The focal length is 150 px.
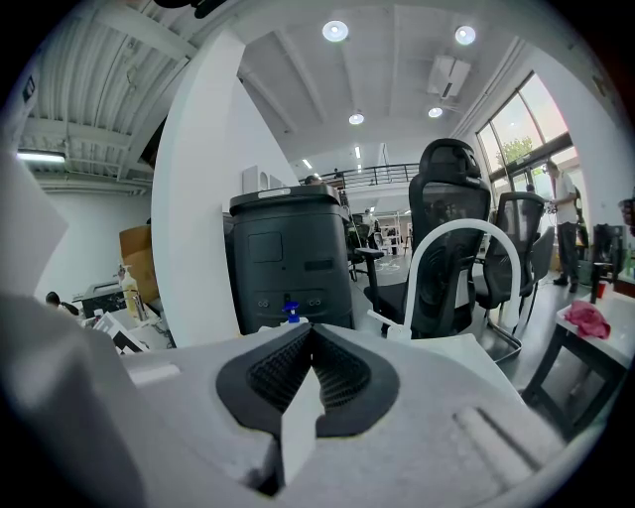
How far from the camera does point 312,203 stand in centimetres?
60.0

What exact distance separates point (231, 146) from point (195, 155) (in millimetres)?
1735

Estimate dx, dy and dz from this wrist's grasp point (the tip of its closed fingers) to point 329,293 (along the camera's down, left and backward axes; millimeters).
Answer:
(126, -75, -509)

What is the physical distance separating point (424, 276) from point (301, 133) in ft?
20.341

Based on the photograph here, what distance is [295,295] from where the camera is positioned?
2.016ft

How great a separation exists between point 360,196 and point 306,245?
18.191 ft

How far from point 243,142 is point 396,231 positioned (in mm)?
5277

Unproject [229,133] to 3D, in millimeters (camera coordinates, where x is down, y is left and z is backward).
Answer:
(-1610, 1151, -1583)

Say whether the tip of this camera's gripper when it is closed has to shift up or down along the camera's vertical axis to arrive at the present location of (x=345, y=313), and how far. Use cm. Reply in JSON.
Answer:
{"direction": "down", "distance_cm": 23.0}

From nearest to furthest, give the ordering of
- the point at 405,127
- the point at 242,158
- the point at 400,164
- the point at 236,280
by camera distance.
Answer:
the point at 236,280
the point at 242,158
the point at 405,127
the point at 400,164

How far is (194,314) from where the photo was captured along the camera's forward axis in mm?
422

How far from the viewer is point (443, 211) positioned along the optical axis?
1.391ft

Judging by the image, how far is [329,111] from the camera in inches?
153.96

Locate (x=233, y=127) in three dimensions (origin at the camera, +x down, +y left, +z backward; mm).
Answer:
(-1771, 1148, -1637)

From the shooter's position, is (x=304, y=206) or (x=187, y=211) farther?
(x=304, y=206)

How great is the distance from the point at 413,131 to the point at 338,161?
3076 mm

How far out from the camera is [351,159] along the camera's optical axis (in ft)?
17.325

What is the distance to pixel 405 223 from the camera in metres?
5.257

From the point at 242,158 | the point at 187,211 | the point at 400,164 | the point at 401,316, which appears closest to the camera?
the point at 187,211

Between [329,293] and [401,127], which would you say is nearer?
[329,293]

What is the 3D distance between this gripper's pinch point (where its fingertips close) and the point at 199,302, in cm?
54.4

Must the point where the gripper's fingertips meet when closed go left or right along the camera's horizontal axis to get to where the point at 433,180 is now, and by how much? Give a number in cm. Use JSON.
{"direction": "right", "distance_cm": 41.7}

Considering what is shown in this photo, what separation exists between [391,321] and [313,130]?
624.5 cm

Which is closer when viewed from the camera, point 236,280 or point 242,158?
point 236,280

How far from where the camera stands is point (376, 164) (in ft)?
17.320

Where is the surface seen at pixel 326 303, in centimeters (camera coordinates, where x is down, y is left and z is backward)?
(22.3, -5.6, -61.6)

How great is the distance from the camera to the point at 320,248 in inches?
23.98
